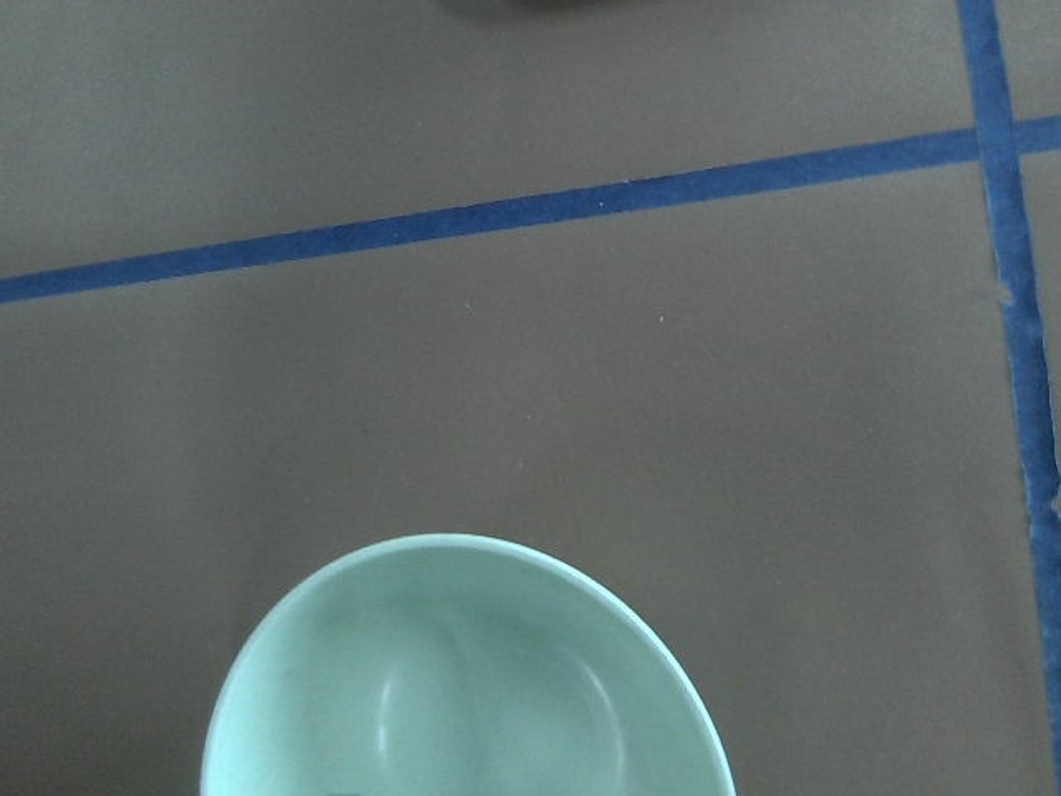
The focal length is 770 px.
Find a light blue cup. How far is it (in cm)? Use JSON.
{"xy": [443, 664], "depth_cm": 23.3}
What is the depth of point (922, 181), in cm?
22.3
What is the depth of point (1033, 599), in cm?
20.7
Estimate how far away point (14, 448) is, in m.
0.292
